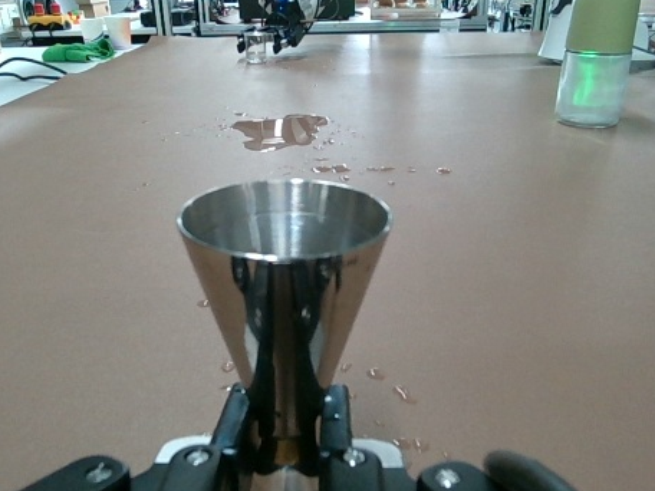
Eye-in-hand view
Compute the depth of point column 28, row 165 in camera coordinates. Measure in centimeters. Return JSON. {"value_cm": 54.7}
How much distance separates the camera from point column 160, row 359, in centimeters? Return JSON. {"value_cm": 26.8}
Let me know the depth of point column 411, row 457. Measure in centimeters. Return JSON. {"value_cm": 21.4}
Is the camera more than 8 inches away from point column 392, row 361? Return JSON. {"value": true}
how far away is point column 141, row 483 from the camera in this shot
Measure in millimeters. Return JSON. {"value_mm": 114}
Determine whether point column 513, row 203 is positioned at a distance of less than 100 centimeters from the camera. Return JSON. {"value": true}
